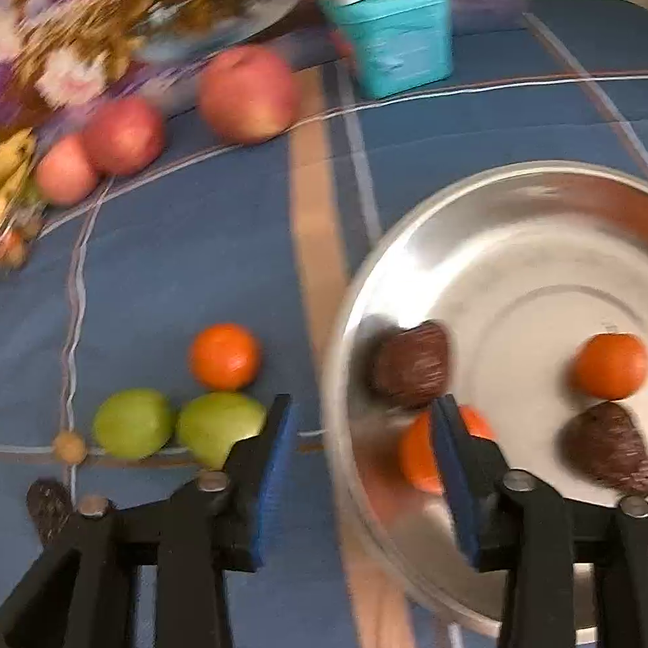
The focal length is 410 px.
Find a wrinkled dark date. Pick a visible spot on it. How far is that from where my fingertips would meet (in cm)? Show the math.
Where the fingertips would meet: pixel (364, 413), depth: about 12.9 cm
Wrinkled dark date: pixel (412, 361), depth: about 16.7 cm
Ahead = object depth - fingertip depth = 16.7 - 12.9 = 3.8 cm
Right of the fingertips: about 2.0 cm
Down from the fingertips: about -1.1 cm
Straight-line distance = sqrt(ahead^2 + right^2 + down^2) = sqrt(3.8^2 + 2.0^2 + (-1.1)^2) = 4.4 cm
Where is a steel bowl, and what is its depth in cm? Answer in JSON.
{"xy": [533, 257], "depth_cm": 20.3}
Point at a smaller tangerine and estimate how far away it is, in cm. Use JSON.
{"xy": [225, 353], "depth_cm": 19.0}
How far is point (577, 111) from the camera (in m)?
0.241
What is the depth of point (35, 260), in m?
0.300
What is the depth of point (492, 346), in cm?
19.2
